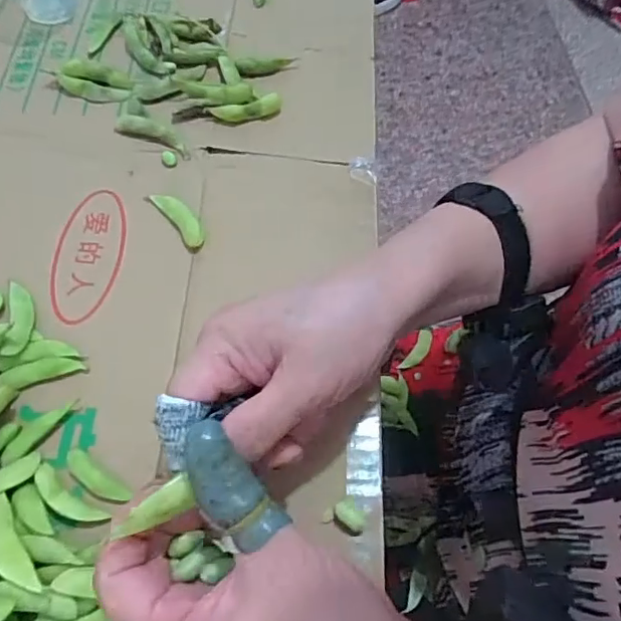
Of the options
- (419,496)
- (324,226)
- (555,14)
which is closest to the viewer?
(324,226)

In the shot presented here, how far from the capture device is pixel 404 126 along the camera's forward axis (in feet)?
4.400

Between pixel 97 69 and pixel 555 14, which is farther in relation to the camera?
pixel 555 14

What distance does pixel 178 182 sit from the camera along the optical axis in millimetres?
380

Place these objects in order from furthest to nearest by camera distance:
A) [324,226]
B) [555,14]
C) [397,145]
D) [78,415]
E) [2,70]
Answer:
[555,14], [397,145], [2,70], [324,226], [78,415]

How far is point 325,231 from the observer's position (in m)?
0.379

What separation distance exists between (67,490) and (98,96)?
0.272m

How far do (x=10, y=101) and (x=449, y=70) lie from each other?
4.115 ft

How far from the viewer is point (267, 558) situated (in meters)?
0.205

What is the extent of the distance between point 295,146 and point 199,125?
0.226 ft

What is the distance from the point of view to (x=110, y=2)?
45.0cm

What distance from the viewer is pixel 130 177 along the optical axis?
38.2cm

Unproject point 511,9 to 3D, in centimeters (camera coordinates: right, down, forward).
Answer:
(54.0, -80.7, 152.8)

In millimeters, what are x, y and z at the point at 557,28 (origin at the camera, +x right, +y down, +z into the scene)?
(648, -741, 1497)

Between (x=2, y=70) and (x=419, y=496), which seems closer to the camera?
(x=2, y=70)

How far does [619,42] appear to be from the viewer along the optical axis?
4.880 feet

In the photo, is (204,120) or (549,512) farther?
(204,120)

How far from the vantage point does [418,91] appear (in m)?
1.397

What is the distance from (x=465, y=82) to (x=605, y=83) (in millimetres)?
337

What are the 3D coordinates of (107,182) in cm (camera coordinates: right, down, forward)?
(-13.6, -8.5, 38.0)

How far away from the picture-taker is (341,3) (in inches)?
19.07

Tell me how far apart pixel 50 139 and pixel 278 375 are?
0.275m

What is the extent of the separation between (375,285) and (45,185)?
0.255 m
